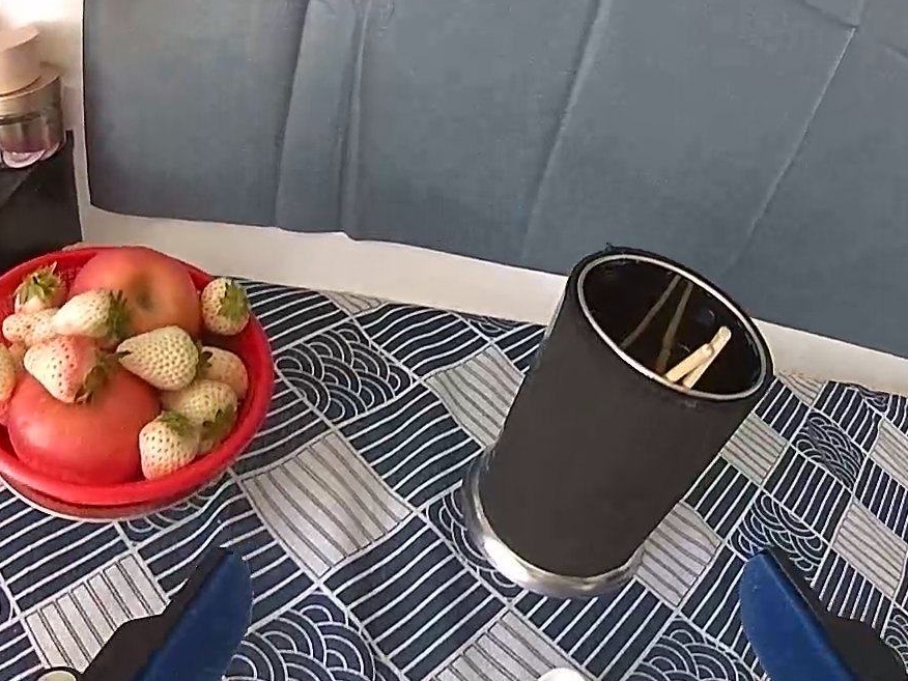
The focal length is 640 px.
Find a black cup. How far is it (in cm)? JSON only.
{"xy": [615, 429], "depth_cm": 26.7}
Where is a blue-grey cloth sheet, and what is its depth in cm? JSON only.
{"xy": [598, 13], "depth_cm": 39.1}
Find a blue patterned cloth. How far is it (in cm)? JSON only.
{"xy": [390, 451], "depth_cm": 38.7}
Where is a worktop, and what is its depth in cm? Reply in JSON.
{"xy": [329, 513], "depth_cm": 33.9}
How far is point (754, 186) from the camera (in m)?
0.497
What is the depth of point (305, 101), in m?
0.427
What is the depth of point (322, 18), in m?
0.384
